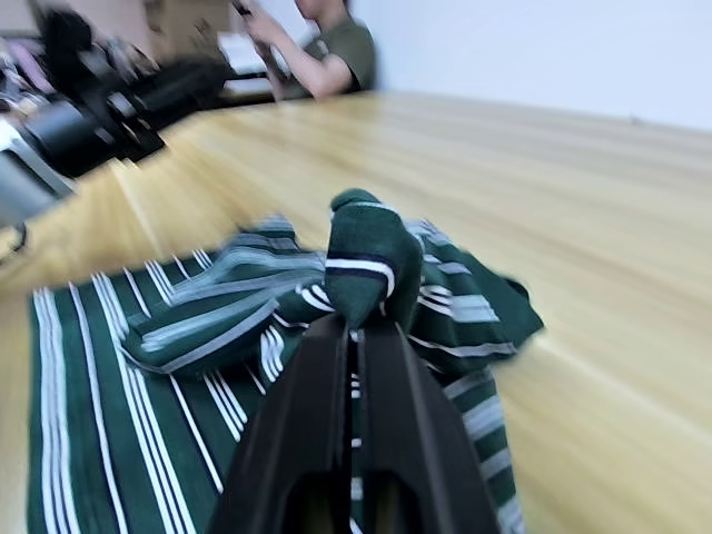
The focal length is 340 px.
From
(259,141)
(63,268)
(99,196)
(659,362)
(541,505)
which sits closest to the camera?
(541,505)

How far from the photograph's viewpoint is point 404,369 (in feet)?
0.23

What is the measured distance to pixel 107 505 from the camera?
0.14 meters

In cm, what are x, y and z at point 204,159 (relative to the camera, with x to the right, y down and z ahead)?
(-24.4, -20.7, 54.0)

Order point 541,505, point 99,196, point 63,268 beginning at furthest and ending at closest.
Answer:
point 99,196, point 63,268, point 541,505

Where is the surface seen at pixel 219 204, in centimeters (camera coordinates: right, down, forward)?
(-15.9, -9.9, 39.2)

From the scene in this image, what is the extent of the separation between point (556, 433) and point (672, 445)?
0.05 m

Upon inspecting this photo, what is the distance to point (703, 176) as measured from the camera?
394 mm

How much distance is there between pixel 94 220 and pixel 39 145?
157 mm

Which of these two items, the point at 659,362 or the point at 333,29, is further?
the point at 333,29

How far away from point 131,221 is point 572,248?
432 millimetres

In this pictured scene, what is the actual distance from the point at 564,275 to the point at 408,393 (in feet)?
0.79

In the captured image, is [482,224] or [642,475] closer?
[642,475]

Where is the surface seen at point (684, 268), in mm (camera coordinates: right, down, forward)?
(249, -16, 254)

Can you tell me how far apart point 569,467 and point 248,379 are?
15.6cm

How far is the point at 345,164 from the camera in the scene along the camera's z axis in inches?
19.19

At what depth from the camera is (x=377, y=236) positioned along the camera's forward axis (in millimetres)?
92

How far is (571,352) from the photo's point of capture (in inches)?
7.68

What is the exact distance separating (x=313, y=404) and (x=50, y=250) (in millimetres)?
385

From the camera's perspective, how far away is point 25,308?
0.808 feet

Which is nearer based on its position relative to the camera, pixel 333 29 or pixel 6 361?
pixel 6 361

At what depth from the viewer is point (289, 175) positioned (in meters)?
0.46

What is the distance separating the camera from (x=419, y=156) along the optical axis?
50.1 cm
